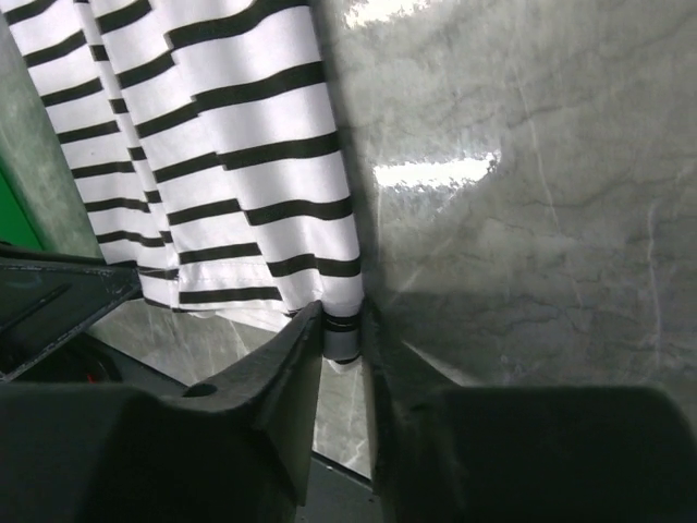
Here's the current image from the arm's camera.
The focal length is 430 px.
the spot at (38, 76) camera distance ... 204 millimeters
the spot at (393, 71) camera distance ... 105 millimeters
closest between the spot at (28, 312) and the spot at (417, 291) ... the spot at (417, 291)
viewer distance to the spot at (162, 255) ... 207 millimeters
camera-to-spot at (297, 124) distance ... 119 millimeters
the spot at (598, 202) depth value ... 90 millimeters
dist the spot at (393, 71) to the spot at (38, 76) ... 195 millimeters
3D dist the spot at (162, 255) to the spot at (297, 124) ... 123 millimeters
